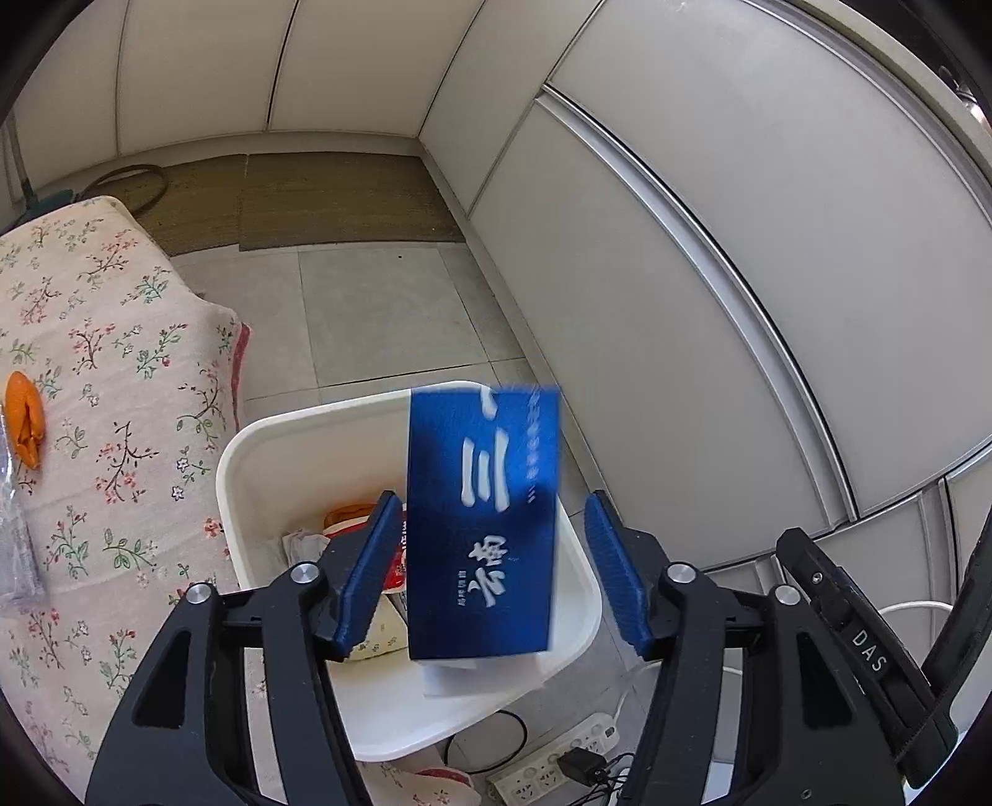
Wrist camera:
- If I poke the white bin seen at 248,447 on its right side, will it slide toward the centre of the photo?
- no
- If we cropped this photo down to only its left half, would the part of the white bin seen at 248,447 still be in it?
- yes
